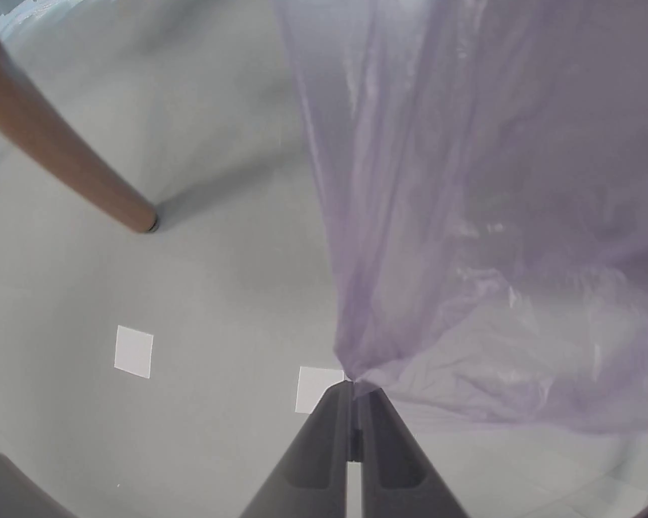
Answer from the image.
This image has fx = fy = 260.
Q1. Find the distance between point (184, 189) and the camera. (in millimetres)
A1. It's about 223 millimetres away.

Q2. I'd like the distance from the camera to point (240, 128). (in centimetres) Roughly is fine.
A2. 24 centimetres or so.

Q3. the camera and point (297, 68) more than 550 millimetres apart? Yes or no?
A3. no

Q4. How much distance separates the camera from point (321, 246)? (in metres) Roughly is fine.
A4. Somewhere near 0.23 metres.

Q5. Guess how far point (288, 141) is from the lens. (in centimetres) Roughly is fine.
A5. 24 centimetres.

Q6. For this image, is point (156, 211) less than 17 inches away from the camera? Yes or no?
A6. yes

